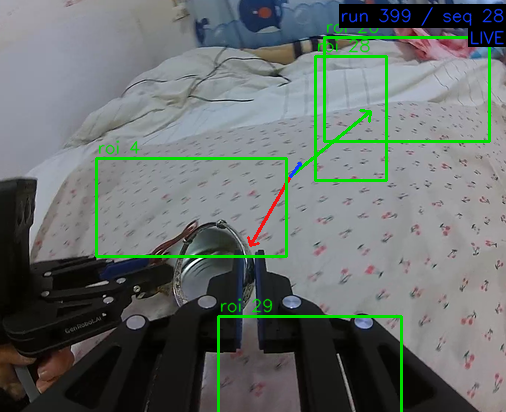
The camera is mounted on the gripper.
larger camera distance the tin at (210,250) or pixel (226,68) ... pixel (226,68)
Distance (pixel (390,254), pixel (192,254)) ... 19.0cm
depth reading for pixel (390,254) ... 20.2cm
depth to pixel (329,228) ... 25.8cm
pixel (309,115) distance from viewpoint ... 52.2cm
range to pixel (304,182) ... 33.3cm
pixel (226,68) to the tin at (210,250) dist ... 90.2cm
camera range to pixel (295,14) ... 70.5cm
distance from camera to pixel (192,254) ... 16.3cm
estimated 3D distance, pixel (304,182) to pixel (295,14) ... 86.4cm
